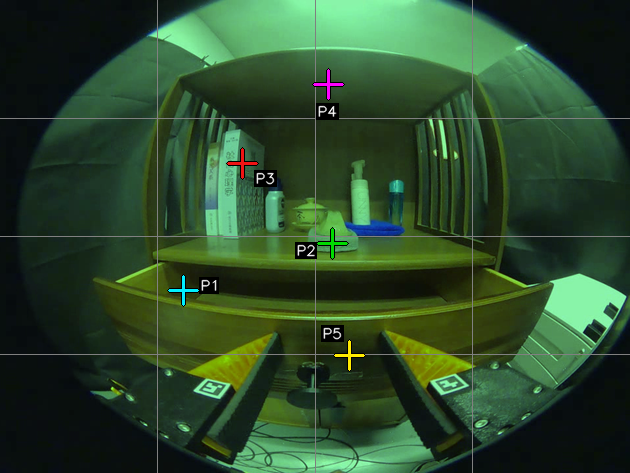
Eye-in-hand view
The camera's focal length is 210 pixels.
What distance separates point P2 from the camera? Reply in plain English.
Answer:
Point P2 has a depth from the camera of 30.8 cm.
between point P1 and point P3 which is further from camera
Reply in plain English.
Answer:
Between point P1 and point P3, the one lying at greater depth is point P3.
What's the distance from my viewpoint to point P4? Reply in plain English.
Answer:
The camera sees point P4 at a depth of 34.2 cm.
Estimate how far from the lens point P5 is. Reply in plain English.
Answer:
The depth of point P5 is 14.1 cm.
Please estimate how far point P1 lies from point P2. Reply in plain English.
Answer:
Measured in 3D, the distance from point P1 to point P2 is 28.5 cm.
